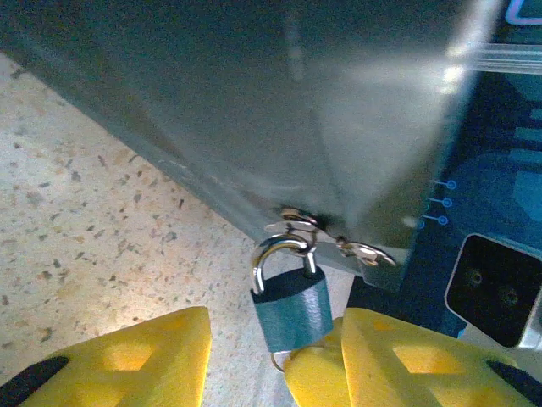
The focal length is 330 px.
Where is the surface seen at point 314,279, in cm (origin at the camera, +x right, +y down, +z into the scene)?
(1.4, 2.4, 10.6)

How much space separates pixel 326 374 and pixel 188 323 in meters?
0.063

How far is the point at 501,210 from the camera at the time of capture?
2.026 feet

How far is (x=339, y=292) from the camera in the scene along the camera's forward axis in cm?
49.2

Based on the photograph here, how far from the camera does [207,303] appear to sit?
0.483 feet

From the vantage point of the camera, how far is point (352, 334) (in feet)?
0.262

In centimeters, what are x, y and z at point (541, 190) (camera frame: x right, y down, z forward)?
(50.0, -2.3, 60.2)

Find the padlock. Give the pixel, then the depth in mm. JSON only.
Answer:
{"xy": [291, 305], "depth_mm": 102}

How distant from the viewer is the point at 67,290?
0.269 ft

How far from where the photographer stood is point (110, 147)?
3.30 inches

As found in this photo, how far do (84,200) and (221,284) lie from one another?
8.7 cm

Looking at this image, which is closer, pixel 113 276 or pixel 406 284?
pixel 113 276

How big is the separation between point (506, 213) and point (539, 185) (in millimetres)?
76

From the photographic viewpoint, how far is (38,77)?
0.214ft

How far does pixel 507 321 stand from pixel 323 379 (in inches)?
3.47

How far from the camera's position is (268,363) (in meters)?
0.251

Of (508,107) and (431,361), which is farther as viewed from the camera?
(508,107)

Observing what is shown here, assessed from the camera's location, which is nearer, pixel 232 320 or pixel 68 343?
pixel 68 343
